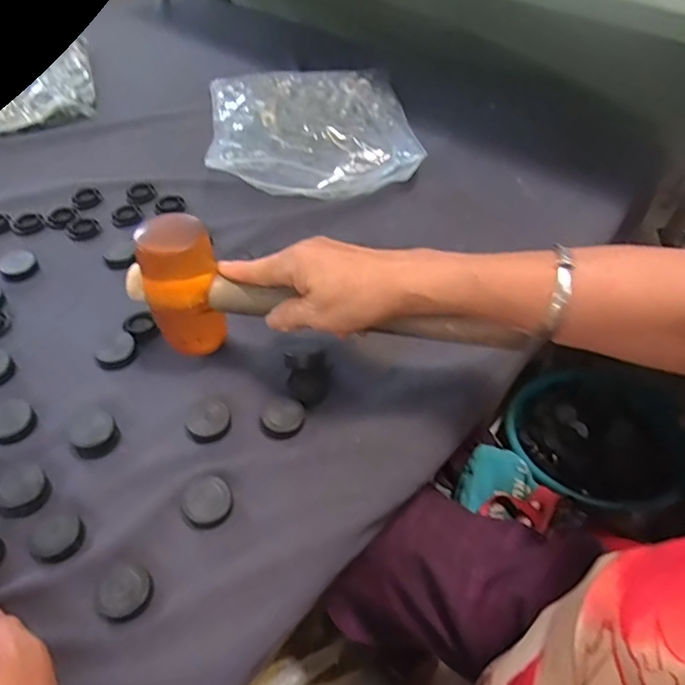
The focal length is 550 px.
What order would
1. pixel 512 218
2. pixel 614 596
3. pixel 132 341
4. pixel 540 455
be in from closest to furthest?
1. pixel 614 596
2. pixel 132 341
3. pixel 512 218
4. pixel 540 455

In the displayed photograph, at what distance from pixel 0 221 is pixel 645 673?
660 millimetres

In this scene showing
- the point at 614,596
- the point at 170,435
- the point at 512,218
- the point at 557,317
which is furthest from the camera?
the point at 512,218

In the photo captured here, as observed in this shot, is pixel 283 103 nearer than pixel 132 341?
No

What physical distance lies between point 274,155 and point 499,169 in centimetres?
26.0

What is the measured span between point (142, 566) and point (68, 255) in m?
0.341

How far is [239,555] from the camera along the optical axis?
1.214 feet

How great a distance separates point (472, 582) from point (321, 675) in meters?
0.337

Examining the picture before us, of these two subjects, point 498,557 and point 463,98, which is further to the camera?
point 463,98

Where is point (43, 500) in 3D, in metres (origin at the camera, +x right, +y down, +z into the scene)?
(-0.209, 0.111, 0.387)

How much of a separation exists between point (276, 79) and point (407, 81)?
325 millimetres

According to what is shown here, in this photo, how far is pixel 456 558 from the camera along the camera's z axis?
43.0 centimetres

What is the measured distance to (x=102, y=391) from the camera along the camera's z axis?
44.8 centimetres

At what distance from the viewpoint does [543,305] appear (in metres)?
0.344

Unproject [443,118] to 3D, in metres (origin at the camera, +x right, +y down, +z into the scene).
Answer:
(0.187, -0.417, 1.026)

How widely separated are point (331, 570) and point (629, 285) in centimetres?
26.0

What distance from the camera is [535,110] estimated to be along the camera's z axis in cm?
91.0

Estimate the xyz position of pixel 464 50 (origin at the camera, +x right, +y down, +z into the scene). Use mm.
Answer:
(190, -455, 858)

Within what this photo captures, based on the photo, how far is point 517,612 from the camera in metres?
0.418

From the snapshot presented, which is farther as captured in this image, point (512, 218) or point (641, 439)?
point (641, 439)

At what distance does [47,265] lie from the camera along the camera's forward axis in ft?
1.798

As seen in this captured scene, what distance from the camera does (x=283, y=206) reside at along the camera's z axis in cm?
59.9

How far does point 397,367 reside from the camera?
18.16 inches
